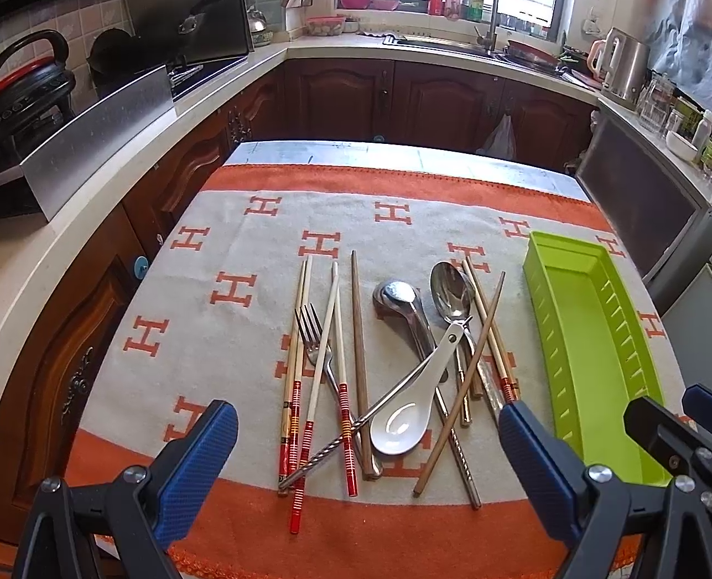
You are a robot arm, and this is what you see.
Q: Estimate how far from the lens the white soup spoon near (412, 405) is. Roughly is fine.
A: 261 mm
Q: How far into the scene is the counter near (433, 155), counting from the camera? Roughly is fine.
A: 559 mm
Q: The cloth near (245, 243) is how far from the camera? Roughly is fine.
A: 394 mm
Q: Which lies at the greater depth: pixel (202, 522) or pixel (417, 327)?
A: Pixel (417, 327)
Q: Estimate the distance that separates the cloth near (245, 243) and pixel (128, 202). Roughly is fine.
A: 215 mm
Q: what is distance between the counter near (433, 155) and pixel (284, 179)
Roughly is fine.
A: 264 mm
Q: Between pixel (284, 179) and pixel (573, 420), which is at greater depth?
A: Pixel (284, 179)
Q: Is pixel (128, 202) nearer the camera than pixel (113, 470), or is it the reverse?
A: Pixel (113, 470)
